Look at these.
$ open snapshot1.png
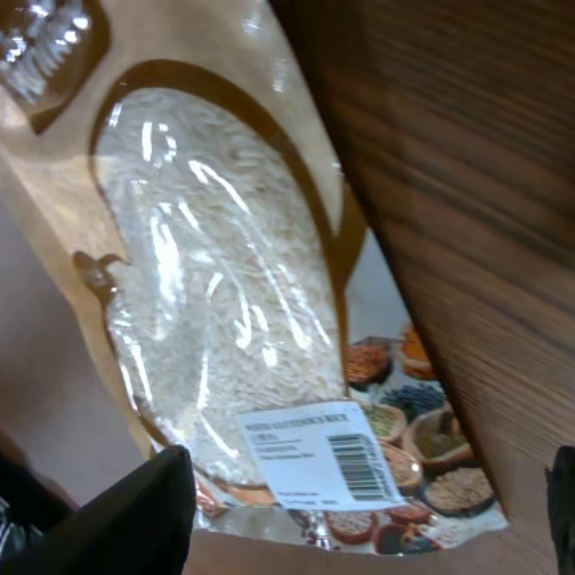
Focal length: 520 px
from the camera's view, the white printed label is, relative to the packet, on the right.
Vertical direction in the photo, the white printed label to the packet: up.
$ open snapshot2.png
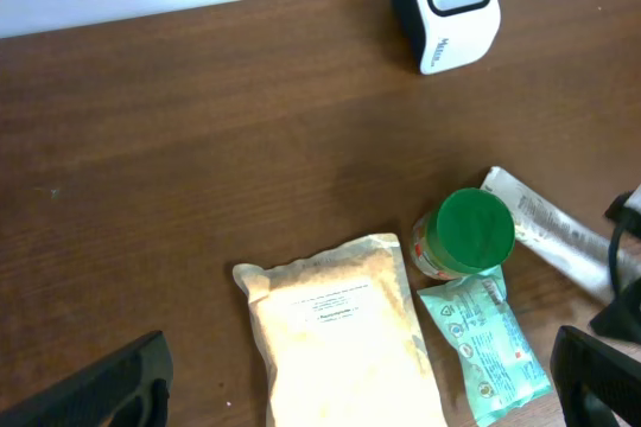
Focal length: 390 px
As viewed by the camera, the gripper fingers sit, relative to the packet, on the right.
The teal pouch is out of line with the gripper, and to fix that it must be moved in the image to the left.
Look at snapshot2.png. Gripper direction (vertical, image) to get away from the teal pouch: up.
